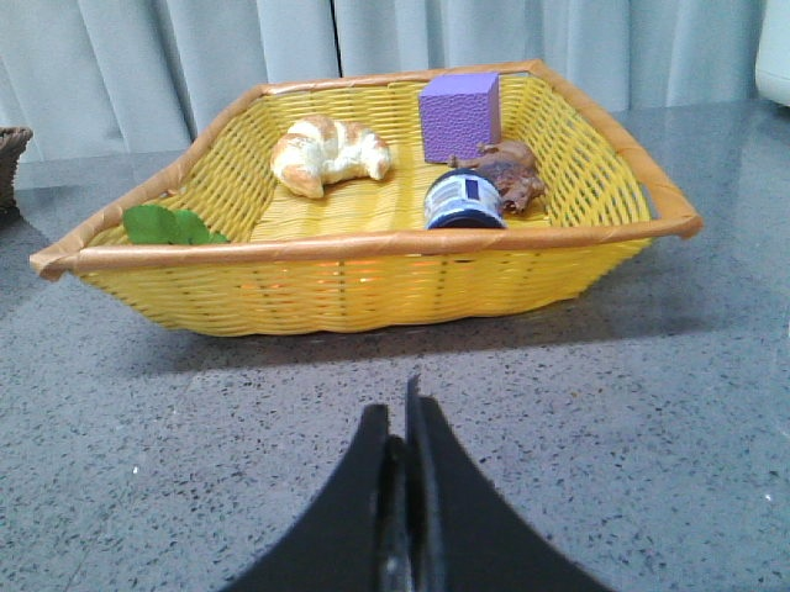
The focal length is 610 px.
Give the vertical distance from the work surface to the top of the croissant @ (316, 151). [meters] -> 0.062 m
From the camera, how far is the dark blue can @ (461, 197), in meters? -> 0.328 m
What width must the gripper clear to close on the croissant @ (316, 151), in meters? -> 0.057 m
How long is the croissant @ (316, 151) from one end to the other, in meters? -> 0.094 m
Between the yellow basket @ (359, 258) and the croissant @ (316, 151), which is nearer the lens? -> the yellow basket
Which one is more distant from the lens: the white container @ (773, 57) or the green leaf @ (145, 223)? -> the white container
